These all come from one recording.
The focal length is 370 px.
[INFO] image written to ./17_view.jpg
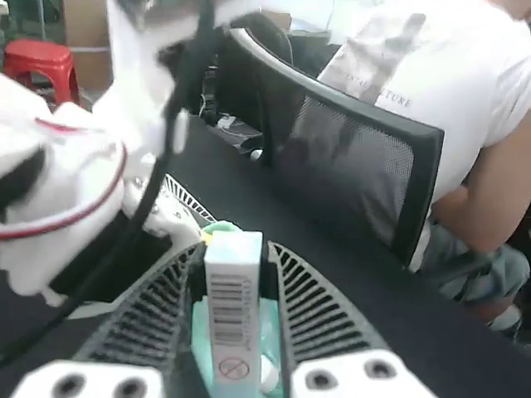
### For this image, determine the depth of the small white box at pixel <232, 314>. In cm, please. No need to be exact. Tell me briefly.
13 centimeters, roughly.

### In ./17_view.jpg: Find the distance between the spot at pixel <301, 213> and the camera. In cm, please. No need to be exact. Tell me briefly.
It's about 51 centimeters away.

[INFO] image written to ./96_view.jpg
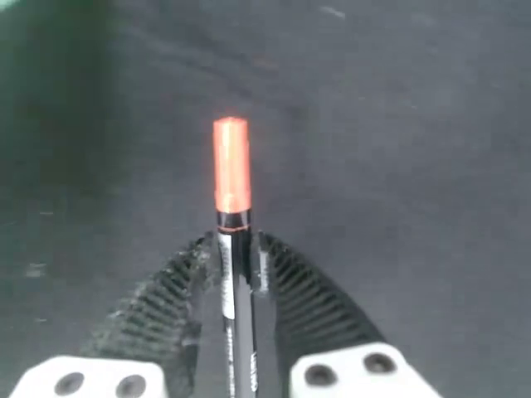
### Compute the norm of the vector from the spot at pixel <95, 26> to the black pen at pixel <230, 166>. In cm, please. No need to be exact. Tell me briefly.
The distance is about 7 centimeters.

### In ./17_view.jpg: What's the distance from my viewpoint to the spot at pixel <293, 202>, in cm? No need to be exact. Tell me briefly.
52 centimeters, roughly.

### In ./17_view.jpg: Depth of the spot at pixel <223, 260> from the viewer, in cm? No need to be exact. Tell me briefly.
About 12 centimeters.

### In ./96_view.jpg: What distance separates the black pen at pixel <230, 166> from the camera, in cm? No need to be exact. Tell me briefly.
The camera is 12 centimeters from the black pen at pixel <230, 166>.

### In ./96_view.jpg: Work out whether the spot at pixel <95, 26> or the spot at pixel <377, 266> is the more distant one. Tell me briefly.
The spot at pixel <377, 266> is further.

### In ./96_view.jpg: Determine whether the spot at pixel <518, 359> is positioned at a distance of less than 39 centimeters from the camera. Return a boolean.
true

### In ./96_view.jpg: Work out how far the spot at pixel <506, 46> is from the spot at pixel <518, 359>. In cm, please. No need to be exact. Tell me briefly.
approx 14 centimeters

